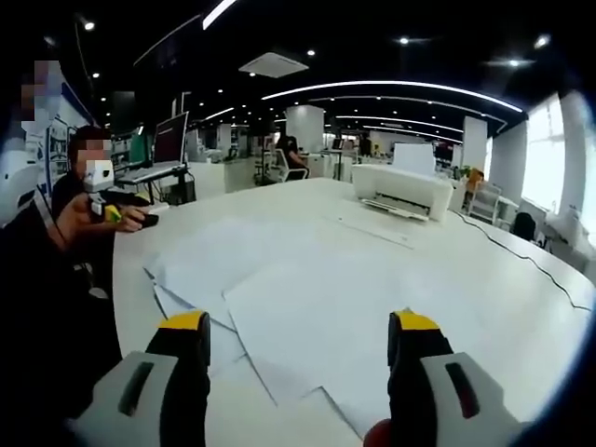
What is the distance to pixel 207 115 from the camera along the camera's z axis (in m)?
4.653

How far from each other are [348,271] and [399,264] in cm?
11.8

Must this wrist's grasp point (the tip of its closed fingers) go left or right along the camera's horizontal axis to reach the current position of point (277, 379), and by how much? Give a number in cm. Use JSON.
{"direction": "left", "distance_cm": 3.3}

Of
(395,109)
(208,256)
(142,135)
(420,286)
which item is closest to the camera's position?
(420,286)

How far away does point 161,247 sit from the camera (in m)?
0.375

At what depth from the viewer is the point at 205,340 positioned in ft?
0.259

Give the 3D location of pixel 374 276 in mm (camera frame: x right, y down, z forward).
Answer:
(137, 89, 325)

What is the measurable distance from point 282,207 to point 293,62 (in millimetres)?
3222

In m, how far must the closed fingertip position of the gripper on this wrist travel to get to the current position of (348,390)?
0.116

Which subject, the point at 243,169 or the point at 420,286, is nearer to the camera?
the point at 420,286

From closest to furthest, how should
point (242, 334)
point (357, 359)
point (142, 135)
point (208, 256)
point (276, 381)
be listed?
point (276, 381) → point (357, 359) → point (242, 334) → point (208, 256) → point (142, 135)

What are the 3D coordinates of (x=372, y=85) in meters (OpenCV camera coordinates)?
(1.852, -3.514, 3.674)

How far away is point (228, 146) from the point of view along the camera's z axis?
195.10 inches

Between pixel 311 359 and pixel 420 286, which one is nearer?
pixel 311 359

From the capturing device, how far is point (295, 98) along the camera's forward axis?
5.047m

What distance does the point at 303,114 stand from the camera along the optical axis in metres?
5.111

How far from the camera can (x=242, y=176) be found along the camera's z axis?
5104 mm

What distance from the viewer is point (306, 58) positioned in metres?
2.513

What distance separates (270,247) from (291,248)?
4.3 centimetres

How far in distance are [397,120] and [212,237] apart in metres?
6.238

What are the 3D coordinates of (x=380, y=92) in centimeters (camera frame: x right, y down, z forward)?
(219.3, -358.4, 400.3)

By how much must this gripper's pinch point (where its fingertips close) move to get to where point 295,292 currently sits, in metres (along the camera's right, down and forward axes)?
(-0.015, 0.045, 0.156)

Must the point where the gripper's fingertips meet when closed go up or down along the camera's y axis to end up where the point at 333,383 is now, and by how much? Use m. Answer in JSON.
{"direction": "down", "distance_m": 0.104}

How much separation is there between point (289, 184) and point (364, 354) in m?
0.912

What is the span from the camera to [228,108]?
473.2 cm

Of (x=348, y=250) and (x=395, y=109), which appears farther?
(x=395, y=109)

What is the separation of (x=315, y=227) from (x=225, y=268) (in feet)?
0.868
